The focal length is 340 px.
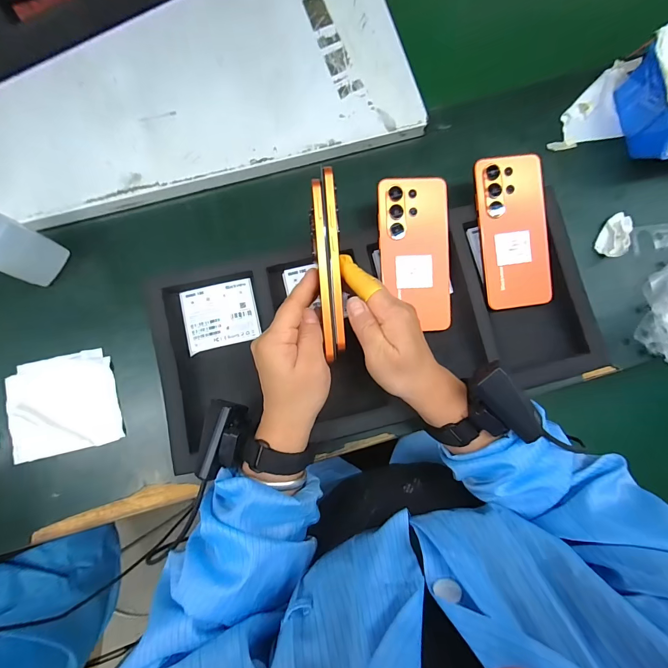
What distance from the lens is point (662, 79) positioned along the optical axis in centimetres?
37.3

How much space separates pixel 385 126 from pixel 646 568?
47.2 centimetres

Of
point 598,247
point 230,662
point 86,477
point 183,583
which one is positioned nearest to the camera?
point 230,662

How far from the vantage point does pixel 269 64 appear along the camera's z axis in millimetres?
429

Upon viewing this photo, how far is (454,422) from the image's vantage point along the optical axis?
301mm

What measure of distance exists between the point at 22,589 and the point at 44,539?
18.1cm

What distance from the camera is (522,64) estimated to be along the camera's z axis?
103.4cm

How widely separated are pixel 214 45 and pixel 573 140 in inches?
17.98

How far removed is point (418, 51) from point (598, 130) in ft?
3.64

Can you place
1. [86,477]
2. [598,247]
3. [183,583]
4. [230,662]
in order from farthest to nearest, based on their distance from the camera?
[598,247] → [86,477] → [183,583] → [230,662]

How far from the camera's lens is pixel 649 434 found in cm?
69.9

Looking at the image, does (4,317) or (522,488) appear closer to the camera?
(522,488)

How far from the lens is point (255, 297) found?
0.40m

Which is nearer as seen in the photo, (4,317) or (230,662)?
(230,662)

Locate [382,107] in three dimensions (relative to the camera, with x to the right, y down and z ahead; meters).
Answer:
(0.060, -0.270, 0.417)

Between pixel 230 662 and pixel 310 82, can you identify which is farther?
pixel 310 82

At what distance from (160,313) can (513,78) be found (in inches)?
50.47

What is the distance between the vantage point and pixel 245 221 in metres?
0.42

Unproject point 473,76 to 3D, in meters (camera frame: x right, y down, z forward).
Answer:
(0.475, -0.866, 1.169)

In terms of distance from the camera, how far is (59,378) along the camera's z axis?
15.00 inches

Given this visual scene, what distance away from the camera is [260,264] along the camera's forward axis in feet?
1.33

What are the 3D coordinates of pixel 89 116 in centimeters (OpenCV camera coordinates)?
(-28.8, -25.6, 42.0)

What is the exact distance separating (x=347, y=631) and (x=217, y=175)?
17.65 inches
